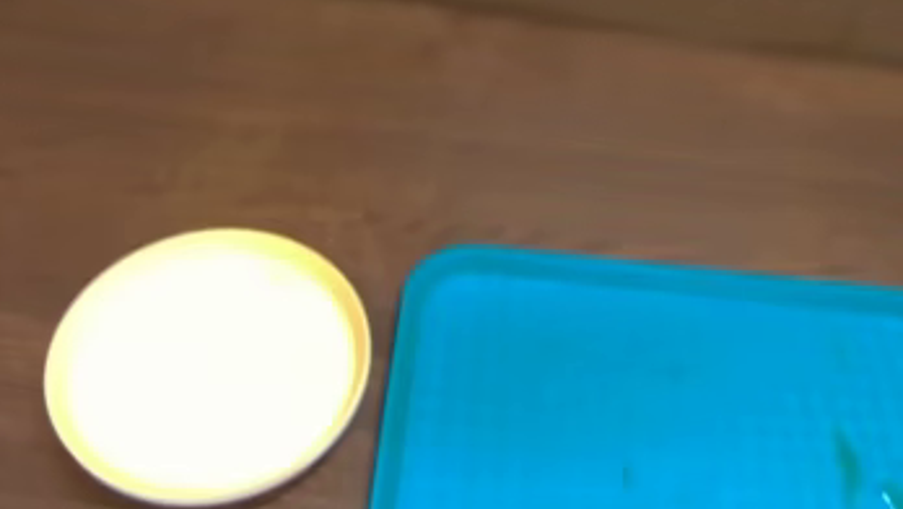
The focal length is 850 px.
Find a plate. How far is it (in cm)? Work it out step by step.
Location: (208, 364)
Edge pixels: (45, 368), (369, 368)
Size in pixels = 369 − 45 = 324 px
Actual size ≈ 18.3 cm
Distance = focal length × actual size / size in pixels = 850 × 18.3 / 324 = 48.0 cm
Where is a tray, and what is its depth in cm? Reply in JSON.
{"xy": [670, 450], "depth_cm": 53.1}
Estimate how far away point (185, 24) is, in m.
0.708
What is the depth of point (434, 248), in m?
0.606
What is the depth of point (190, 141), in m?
0.633
